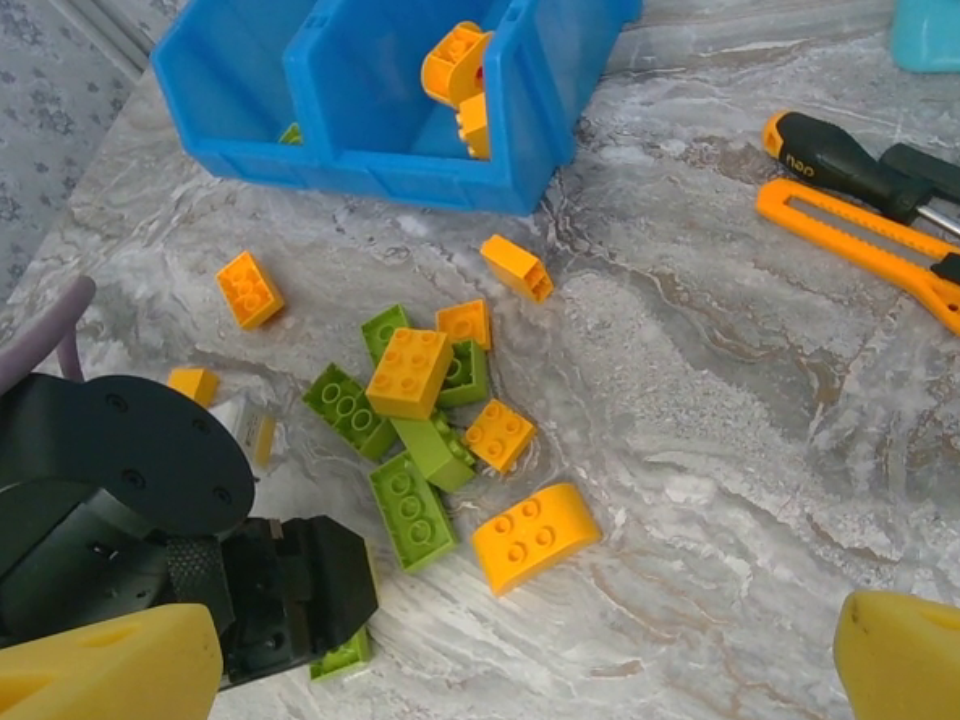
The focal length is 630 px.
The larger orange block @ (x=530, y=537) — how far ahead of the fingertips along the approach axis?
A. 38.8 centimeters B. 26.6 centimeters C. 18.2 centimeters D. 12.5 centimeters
C
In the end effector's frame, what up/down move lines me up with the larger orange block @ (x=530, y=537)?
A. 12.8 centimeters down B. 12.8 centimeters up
A
